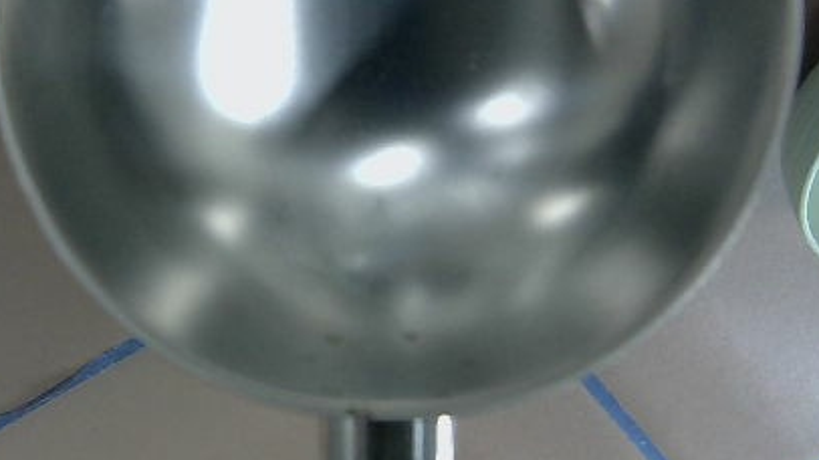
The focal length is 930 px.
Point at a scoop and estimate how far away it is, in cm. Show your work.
Position in the image: (390, 31)
Edges: (11, 153), (767, 153)
Size in pixels = 767 - 11 = 756 px
Physical size: about 9.9 cm
Distance from the camera = focal length * physical size / size in pixels = 930 * 9.9 / 756 = 12.2 cm
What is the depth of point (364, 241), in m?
0.11
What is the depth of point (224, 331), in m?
0.11
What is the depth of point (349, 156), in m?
0.11
